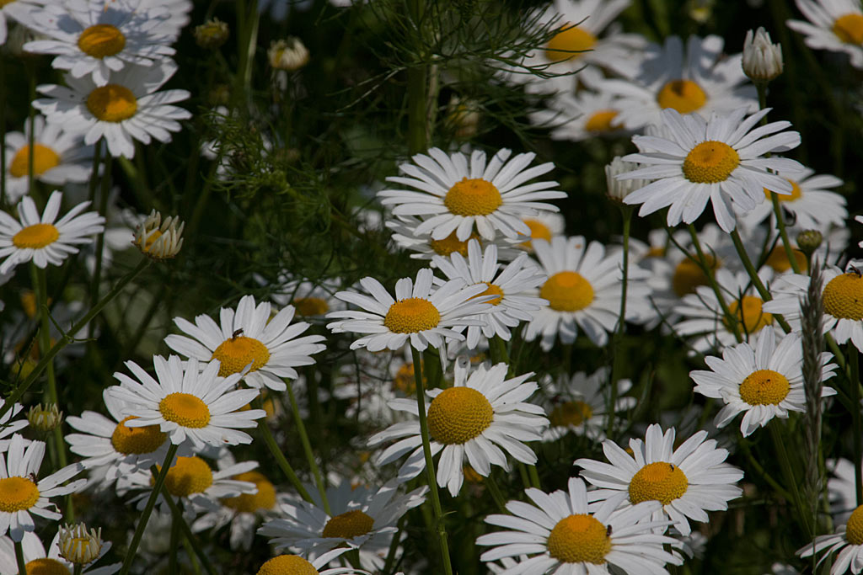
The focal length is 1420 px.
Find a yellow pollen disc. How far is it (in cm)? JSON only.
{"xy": [458, 416], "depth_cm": 29.8}
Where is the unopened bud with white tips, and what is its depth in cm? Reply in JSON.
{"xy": [761, 56], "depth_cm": 34.2}
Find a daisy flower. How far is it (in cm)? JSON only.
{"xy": [471, 194], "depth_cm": 33.2}
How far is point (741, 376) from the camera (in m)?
0.31
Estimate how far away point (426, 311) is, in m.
0.29
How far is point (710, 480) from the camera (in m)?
0.30
